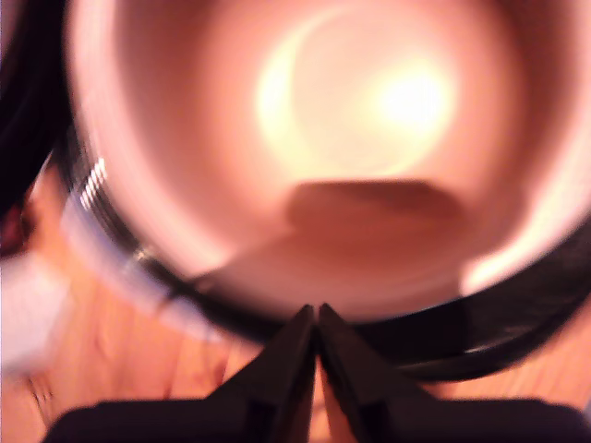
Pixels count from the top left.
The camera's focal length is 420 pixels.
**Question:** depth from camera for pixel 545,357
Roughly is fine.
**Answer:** Approximately 13 in.

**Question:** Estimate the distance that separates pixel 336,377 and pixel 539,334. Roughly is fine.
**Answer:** It's about 4 in.

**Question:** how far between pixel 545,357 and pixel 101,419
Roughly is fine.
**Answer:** approx 14 in

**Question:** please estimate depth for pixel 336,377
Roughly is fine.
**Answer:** Roughly 4 in.

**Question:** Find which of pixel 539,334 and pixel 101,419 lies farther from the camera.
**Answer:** I think pixel 539,334.

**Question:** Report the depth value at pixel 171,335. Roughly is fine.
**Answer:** 16 in from the camera.

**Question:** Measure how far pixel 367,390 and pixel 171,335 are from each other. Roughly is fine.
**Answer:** Just about 14 in.

